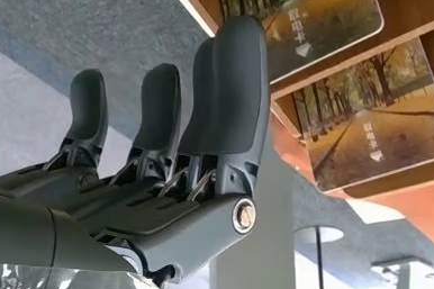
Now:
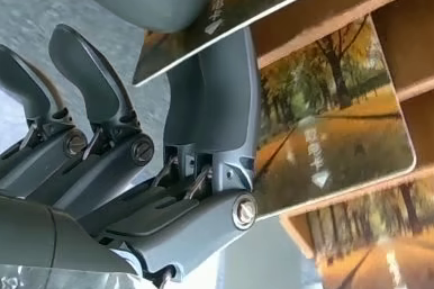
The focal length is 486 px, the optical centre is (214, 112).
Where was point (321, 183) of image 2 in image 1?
[304, 54]
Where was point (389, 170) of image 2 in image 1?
[361, 34]
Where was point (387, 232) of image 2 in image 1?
[364, 106]
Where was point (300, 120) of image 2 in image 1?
[284, 3]
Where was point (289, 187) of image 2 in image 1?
[277, 61]
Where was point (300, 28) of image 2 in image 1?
out of view
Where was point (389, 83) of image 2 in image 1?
out of view
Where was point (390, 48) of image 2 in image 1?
out of view
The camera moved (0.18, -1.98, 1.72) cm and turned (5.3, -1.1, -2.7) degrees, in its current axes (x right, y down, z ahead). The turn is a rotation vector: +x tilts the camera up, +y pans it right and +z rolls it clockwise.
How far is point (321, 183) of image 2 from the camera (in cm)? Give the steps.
Same point in image 1: (304, 54)
Lens distortion: small
Corrected for the turn = (304, 54) rotated by (-5.3, 1.1, 2.7) degrees = (315, 104)
Shift in y = 104 - 183 = -79 px
Pixels from centre = 104 - 112 = -8 px
Depth = (focal length * move down - pixels from centre * move ahead) / shift = (486 * (-1.98) - (-8) * 1.72) / (-79) = (-962.28 - (-13.76)) / (-79) = -948.52 / (-79) = 12.0 cm
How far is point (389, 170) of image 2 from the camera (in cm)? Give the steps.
Same point in image 1: (361, 34)
Lens distortion: small
Corrected for the turn = (361, 34) rotated by (-5.3, 1.1, 2.7) degrees = (372, 86)
Shift in y = 86 - 170 = -84 px
Pixels from centre = 86 - 112 = -26 px
Depth = (focal length * move down - pixels from centre * move ahead) / shift = (486 * (-1.98) - (-26) * 1.72) / (-84) = (-962.28 - (-44.72)) / (-84) = -917.56 / (-84) = 10.9 cm
